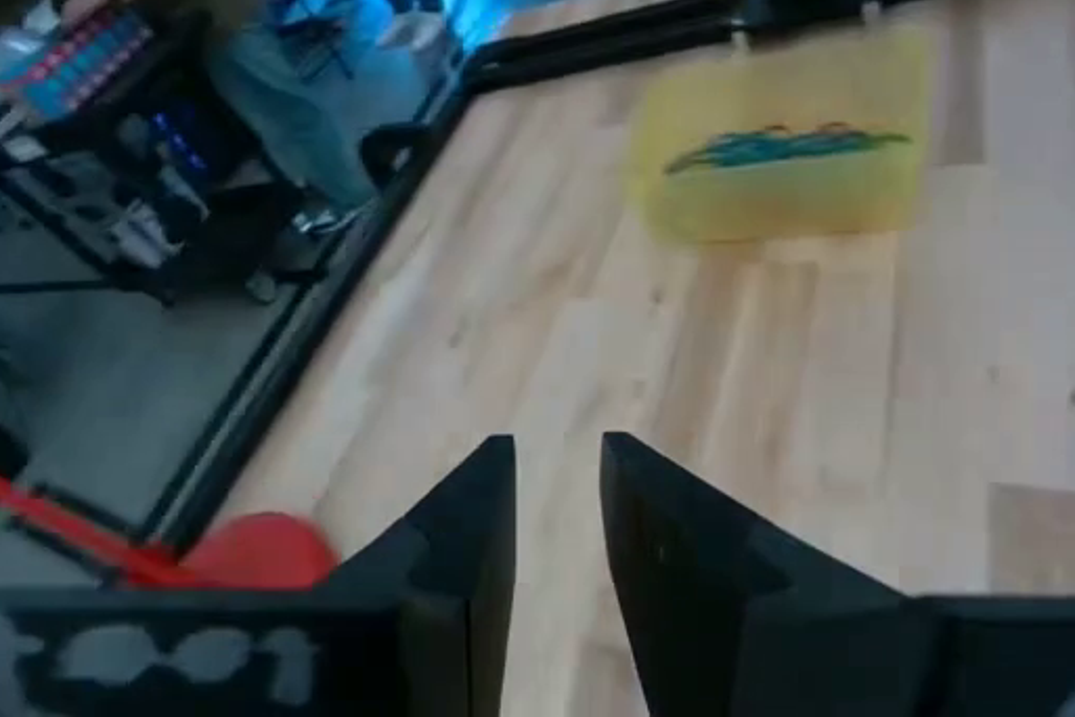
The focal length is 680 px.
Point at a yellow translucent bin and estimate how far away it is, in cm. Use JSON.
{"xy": [778, 133], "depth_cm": 51.6}
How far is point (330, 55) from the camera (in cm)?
374.7
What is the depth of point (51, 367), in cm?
283.6
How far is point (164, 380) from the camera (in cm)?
236.6
